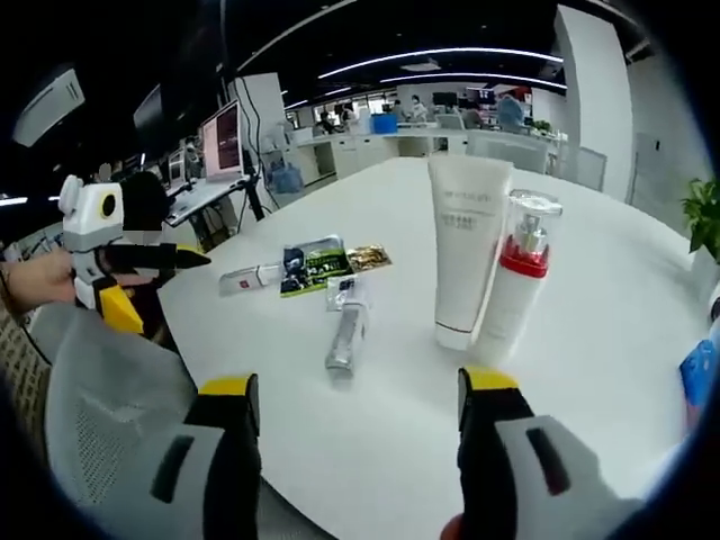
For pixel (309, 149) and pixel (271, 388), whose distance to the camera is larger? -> pixel (309, 149)
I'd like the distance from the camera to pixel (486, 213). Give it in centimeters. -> 14.1
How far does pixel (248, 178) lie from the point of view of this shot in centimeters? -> 58.3
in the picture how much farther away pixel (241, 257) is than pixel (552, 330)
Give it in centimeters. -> 27.0
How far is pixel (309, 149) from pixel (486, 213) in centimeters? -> 391.1
